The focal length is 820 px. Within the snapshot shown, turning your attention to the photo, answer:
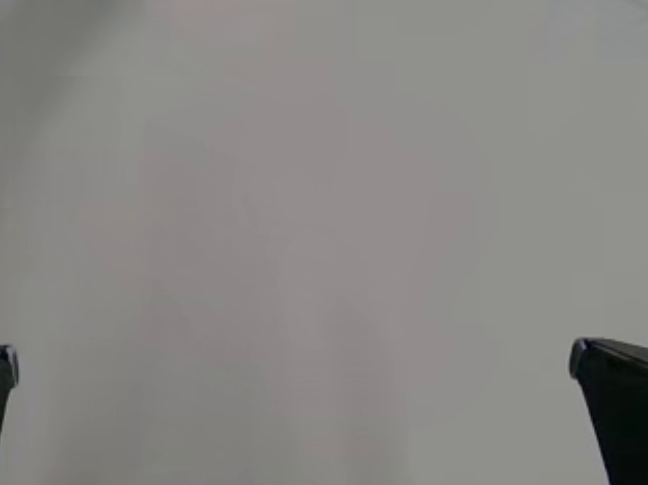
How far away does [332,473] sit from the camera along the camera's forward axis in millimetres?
225

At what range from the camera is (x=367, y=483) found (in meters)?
0.222

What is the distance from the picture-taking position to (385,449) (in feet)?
0.750

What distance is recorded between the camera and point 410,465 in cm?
22.4

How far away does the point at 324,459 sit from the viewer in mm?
228

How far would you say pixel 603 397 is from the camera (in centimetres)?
9.7

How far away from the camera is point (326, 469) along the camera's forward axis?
8.91 inches
